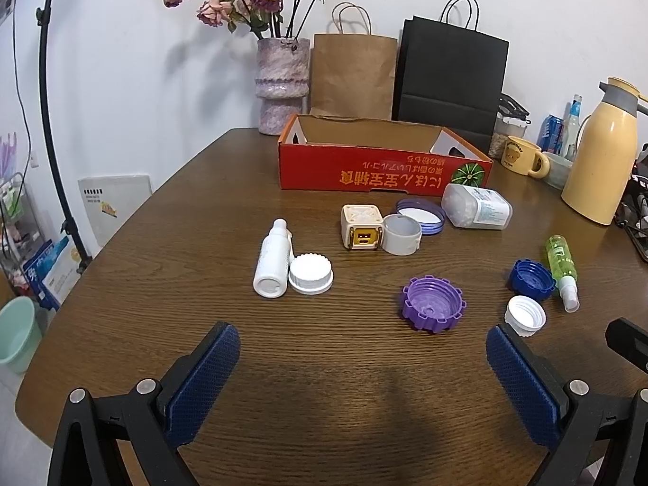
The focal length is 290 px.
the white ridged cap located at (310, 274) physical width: 0.038 m.
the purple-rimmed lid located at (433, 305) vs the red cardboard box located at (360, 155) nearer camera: The purple-rimmed lid.
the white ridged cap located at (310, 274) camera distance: 0.247 m.
